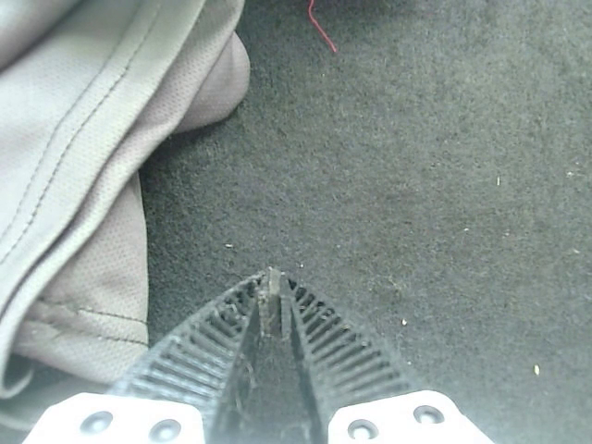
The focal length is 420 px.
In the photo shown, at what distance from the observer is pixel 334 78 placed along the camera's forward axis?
0.517ft

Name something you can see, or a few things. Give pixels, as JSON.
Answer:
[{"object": "red thread", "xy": [320, 29]}, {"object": "grey shirt", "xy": [83, 166]}]

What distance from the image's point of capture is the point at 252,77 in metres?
0.160

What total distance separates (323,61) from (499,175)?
7.6 cm

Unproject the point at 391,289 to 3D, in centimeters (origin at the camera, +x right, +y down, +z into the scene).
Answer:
(3.5, 2.6, 14.6)

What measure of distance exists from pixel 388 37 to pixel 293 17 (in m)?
0.037

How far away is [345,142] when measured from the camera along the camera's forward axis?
0.506ft

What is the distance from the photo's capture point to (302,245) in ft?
0.486

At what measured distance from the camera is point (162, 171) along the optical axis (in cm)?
16.0

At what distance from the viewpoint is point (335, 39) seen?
6.28 inches

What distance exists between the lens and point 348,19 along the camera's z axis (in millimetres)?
160

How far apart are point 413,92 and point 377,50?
21mm

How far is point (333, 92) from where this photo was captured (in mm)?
157

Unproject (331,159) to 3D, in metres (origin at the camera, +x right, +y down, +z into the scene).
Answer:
(0.015, -0.020, 0.151)
